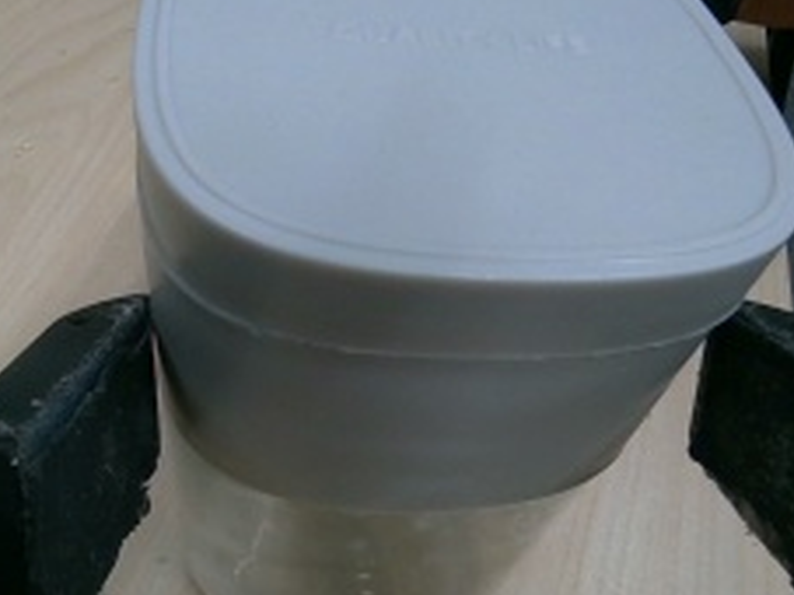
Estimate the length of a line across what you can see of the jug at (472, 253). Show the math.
Real span ≈ 6.6 cm
Edge pixels: (145, 253), (774, 253)
Span in the image = 774 − 145 = 629 px
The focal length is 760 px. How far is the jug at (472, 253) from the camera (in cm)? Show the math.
Distance = focal length × real span / span in the image = 760 × 6.6 / 629 = 8.0 cm
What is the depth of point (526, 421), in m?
0.09
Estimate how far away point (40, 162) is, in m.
0.23
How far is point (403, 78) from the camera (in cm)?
9.1
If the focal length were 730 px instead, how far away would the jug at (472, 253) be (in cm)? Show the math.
Distance = focal length × real span / span in the image = 730 × 6.6 / 629 = 7.7 cm
